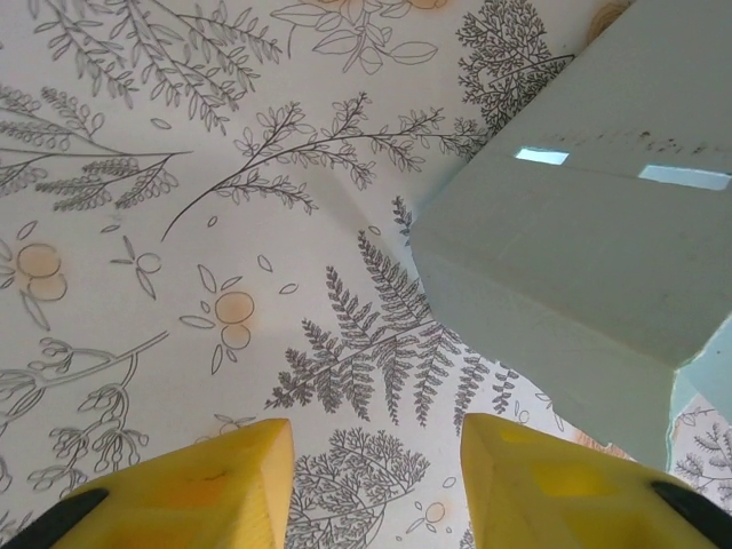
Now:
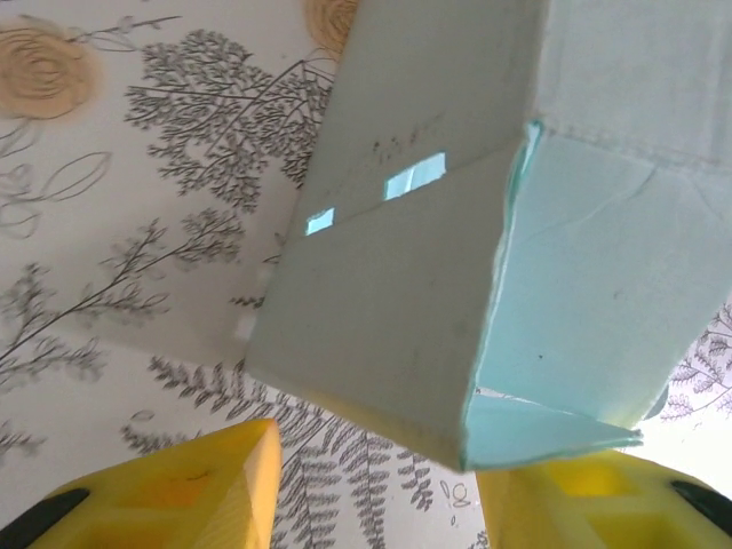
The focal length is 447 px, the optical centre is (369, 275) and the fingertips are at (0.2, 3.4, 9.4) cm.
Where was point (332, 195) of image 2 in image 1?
[568, 143]
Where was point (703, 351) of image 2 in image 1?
[730, 436]
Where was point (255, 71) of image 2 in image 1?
[543, 45]
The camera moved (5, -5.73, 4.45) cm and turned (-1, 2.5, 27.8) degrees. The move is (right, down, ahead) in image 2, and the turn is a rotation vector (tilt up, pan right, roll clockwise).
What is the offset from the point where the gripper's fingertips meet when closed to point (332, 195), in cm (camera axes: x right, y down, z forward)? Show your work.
In image 1: (568, 143)
Lens distortion: small
Corrected for the turn = (568, 143) rotated by (1, -2.5, -27.8) degrees = (462, 64)
Shift in y = 64 - 195 = -131 px
Pixels from centre = 64 - 275 = -211 px
Depth = (focal length * move down - pixels from centre * move ahead) / shift = (447 * (-5.73) - (-211) * 4.45) / (-131) = (-2561.31 - (-938.95)) / (-131) = -1622.36 / (-131) = 12.4 cm
Right of the camera = (x - centre x) * depth / focal length = (332 - 369) * 12.4 / 447 = -1.0 cm
Down from the camera = (y - centre y) * depth / focal length = (195 - 275) * 12.4 / 447 = -2.2 cm
From the fingertips = (right, down, depth) - fingertips = (-1.0, -2.2, 12.4) - (0.2, 3.4, 9.4) = (-1.2, -5.6, 3.0) cm
Is that point where the fingertips would close? no
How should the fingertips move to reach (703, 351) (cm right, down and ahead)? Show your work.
In image 1: (730, 436)
Lens distortion: small
Corrected for the turn = (730, 436) rotated by (1, -2.5, -27.8) degrees = (728, 247)
Shift in y = 247 - 351 = -104 px
Pixels from centre = 247 - 275 = -28 px
Depth = (focal length * move down - pixels from centre * move ahead) / shift = (447 * (-5.73) - (-28) * 4.45) / (-104) = (-2561.31 - (-124.6)) / (-104) = -2436.71 / (-104) = 23.4 cm
Right of the camera ~ 17.7 cm
Down from the camera ~ 4.1 cm
From the fingertips = (right, down, depth) - fingertips = (17.7, 4.1, 23.4) - (0.2, 3.4, 9.4) = (17.5, 0.7, 14.0) cm
Is that point where the fingertips would close? no
